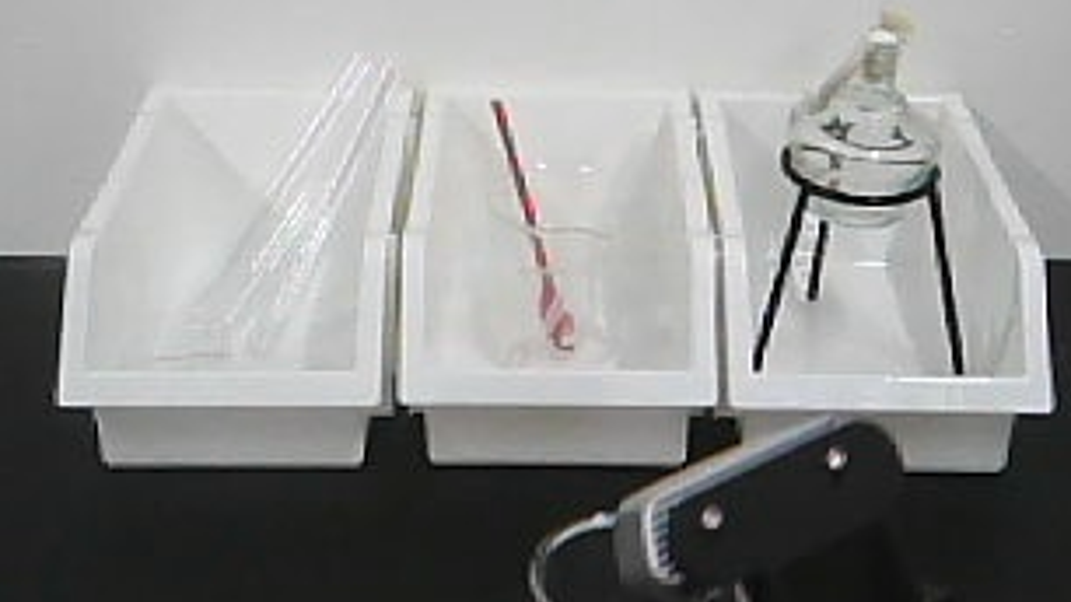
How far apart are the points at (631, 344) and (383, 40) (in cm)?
22.7
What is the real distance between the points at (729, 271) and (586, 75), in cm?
20.7
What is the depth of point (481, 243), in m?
1.033
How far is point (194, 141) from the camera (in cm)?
101.0
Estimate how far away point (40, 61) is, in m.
1.003
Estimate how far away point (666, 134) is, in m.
0.996
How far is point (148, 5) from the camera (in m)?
0.984
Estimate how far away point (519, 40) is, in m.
0.999
